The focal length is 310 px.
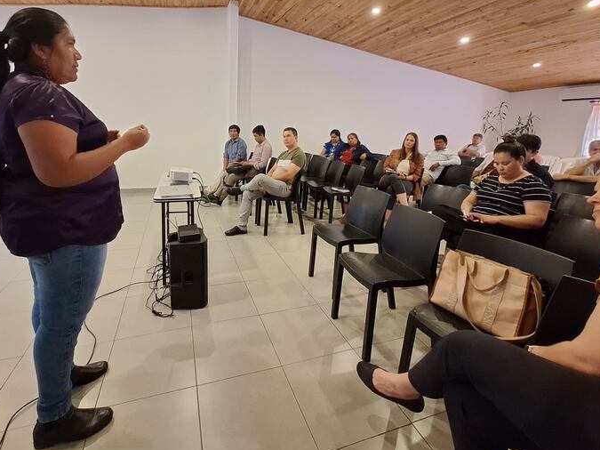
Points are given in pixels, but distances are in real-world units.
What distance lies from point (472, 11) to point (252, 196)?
3769 millimetres

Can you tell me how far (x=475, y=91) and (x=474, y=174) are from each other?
18.7 feet

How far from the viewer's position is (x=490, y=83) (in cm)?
782

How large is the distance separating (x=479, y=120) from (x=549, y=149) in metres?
1.86

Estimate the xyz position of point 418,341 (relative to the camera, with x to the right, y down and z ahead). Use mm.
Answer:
(686, 673, 1822)

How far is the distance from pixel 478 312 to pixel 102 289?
7.60ft

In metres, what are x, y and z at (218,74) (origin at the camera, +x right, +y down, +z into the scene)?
(-1.45, -2.68, 5.56)

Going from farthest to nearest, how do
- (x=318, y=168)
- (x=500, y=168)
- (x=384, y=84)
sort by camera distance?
1. (x=384, y=84)
2. (x=318, y=168)
3. (x=500, y=168)

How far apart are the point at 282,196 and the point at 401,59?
5.14 m

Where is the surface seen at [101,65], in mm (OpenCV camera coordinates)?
(-3164, -2548, 4998)

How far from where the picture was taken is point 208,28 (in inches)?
211

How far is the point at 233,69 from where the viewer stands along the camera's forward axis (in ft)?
17.6

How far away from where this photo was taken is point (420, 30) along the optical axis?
5026 mm

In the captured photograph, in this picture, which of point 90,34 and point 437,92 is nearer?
point 90,34

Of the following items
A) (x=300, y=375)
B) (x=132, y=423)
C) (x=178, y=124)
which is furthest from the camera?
(x=178, y=124)

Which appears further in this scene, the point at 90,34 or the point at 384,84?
the point at 384,84

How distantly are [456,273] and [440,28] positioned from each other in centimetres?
499

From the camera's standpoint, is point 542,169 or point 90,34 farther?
point 90,34

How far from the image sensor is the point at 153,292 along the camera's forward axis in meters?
2.22

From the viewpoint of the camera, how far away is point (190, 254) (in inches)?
77.2

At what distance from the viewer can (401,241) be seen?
182cm

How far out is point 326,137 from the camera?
663cm

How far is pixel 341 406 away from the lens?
1.36m
